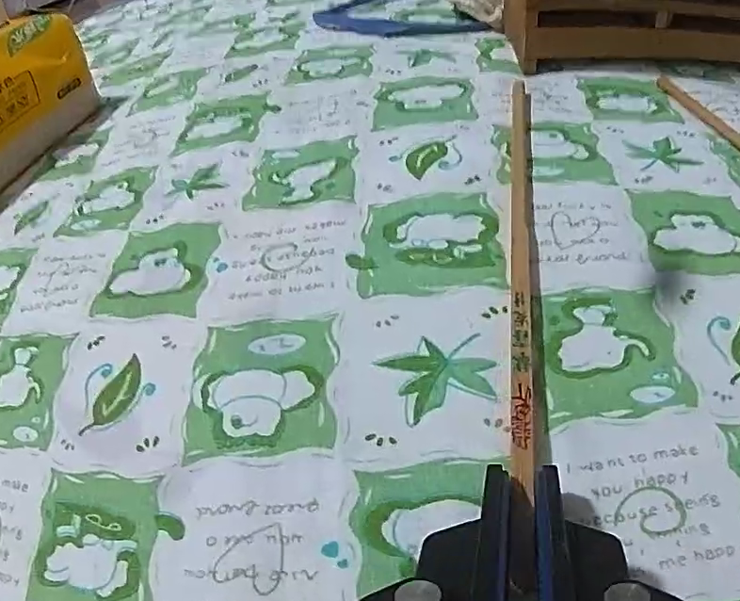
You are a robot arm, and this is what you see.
Can you measure the point at column 313, row 365 to the point at column 634, row 287?
(1) 14.9 centimeters
(2) 9.7 centimeters
2
Depth estimate for the point at column 66, row 103, please.
(1) 27.8 centimeters
(2) 82.3 centimeters
(3) 47.9 centimeters
(4) 16.2 centimeters
1
What distance separates the point at column 442, row 489 from the camera?
(1) 12.8 centimeters
(2) 5.7 centimeters
(3) 8.5 centimeters
1
What is the depth value of the point at column 275, row 437?
(1) 8.9 centimeters
(2) 14.4 centimeters
(3) 23.4 centimeters
2
